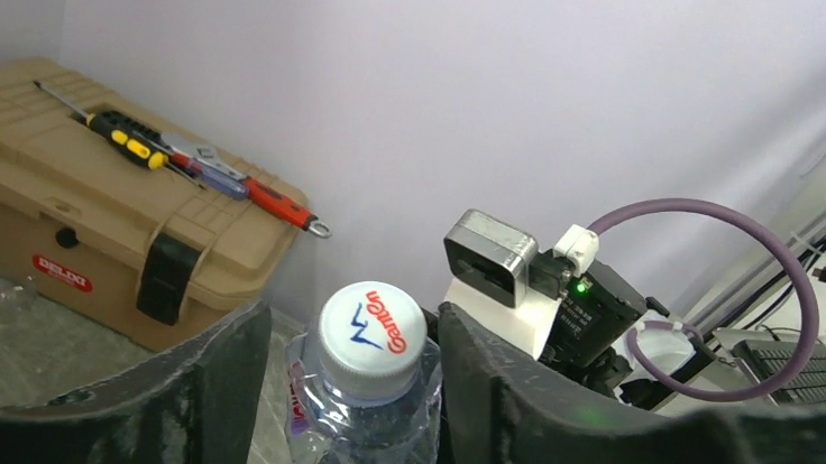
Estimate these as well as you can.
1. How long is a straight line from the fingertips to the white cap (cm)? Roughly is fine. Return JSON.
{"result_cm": 1}
